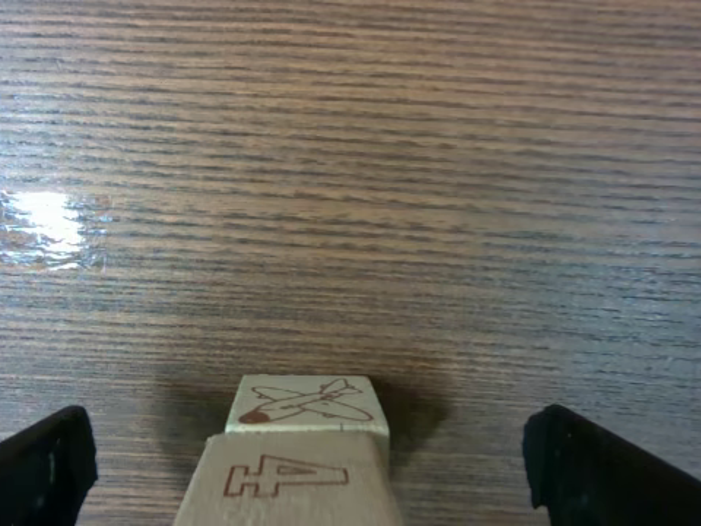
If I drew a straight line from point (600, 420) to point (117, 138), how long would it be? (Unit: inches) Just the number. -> 5
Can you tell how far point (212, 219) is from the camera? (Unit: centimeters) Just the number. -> 11
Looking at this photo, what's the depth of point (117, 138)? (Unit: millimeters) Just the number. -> 107
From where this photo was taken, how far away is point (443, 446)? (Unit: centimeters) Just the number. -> 12
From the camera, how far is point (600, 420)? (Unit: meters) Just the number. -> 0.12
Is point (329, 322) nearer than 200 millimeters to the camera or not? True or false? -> True
